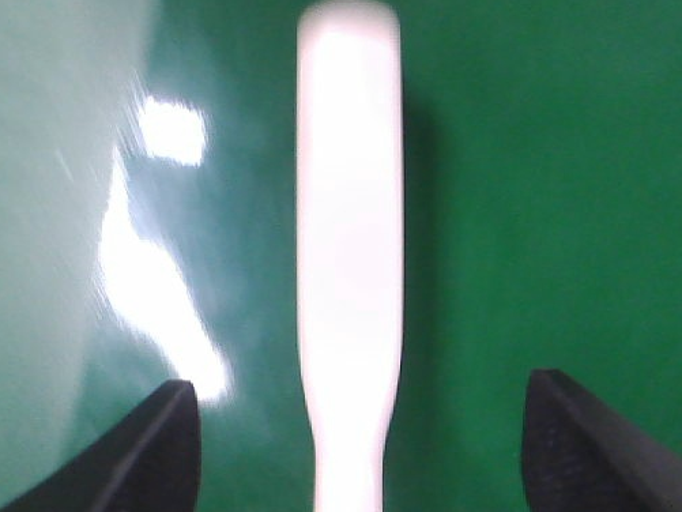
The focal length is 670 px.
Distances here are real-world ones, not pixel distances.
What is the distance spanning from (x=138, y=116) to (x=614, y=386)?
0.242 metres

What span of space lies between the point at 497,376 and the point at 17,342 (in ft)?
0.685

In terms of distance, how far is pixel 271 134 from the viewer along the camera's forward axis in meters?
0.309

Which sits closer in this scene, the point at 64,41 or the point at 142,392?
the point at 142,392

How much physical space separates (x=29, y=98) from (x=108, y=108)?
3.6cm

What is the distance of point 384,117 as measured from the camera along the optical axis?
0.247m

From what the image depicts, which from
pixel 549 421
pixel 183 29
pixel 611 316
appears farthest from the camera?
pixel 183 29

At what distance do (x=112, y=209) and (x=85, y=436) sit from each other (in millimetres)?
99

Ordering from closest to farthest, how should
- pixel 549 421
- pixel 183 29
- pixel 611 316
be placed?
pixel 549 421 < pixel 611 316 < pixel 183 29

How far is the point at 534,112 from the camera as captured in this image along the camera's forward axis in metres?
0.306

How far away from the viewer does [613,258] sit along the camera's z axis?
0.965 feet

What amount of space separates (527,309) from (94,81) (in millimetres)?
222

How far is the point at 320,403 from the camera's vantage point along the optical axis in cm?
23.3

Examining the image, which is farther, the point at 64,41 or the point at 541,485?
the point at 64,41

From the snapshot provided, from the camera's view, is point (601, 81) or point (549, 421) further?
point (601, 81)

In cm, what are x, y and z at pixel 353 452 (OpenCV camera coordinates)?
(0.4, 6.7, 22.8)

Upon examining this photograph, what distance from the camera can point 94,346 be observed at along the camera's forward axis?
0.298 metres

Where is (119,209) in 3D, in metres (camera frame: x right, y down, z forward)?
(-0.099, -0.021, 0.306)

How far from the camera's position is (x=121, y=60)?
1.037 ft

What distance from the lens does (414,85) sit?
309mm

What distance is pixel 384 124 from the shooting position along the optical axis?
247 millimetres

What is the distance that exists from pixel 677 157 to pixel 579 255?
63 millimetres

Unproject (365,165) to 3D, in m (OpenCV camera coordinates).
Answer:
(0.009, -0.033, 0.245)
